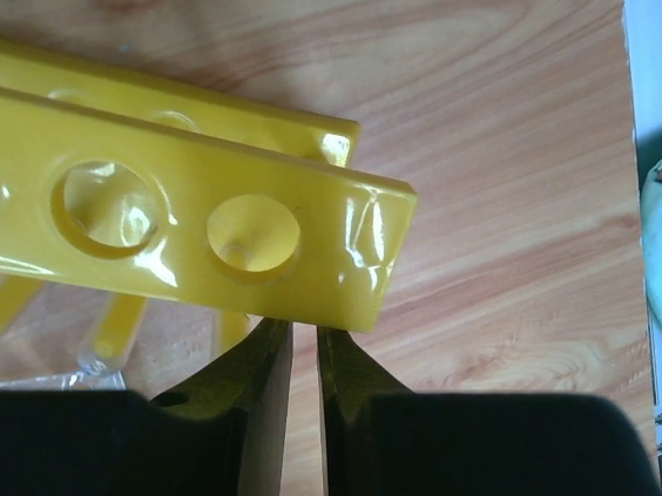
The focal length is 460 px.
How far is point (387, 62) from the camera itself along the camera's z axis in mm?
180

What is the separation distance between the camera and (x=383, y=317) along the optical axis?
8.91 inches

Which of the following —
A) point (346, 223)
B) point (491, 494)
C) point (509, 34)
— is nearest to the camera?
point (491, 494)

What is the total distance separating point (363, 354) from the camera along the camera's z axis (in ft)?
0.331

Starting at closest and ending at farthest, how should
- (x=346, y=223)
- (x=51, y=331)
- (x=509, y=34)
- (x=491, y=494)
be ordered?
(x=491, y=494) → (x=346, y=223) → (x=509, y=34) → (x=51, y=331)

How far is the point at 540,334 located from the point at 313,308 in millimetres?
182

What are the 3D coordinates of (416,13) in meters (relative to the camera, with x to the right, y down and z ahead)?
(0.032, -0.089, 0.174)

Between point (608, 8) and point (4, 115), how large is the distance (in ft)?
0.691

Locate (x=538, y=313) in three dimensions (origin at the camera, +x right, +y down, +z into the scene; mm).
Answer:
(108, 34, 239)

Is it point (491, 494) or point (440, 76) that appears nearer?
point (491, 494)

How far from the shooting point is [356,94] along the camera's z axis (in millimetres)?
183

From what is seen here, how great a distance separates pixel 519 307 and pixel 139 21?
0.213 meters

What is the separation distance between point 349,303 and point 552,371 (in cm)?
19.9

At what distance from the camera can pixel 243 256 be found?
107mm

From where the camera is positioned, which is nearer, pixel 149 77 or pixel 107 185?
pixel 107 185

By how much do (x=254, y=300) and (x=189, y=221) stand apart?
0.077ft

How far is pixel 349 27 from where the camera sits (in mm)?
173

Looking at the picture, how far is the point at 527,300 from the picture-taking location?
0.769 ft

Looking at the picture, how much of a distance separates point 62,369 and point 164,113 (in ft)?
0.455

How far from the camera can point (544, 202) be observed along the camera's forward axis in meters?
0.213

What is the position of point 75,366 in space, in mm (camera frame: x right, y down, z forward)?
(-122, 57, 213)

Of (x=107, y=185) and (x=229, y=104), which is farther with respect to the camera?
(x=229, y=104)

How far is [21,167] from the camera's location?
90 mm
